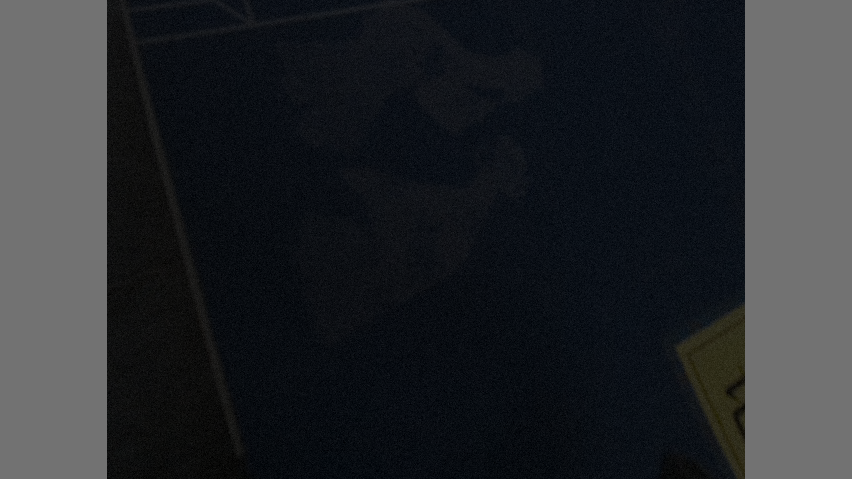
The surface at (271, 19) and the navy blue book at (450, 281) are 0.06 meters apart.
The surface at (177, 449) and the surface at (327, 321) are 0.03 meters apart.
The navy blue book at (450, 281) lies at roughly 0.12 meters from the camera.
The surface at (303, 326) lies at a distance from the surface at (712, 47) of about 0.12 meters.
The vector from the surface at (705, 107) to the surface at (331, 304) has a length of 0.10 meters.
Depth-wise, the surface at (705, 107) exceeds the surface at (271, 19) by 0.04 meters.
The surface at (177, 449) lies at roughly 0.11 meters from the camera.
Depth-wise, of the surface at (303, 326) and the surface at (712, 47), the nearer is the surface at (303, 326).
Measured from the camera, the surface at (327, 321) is 0.11 meters away.
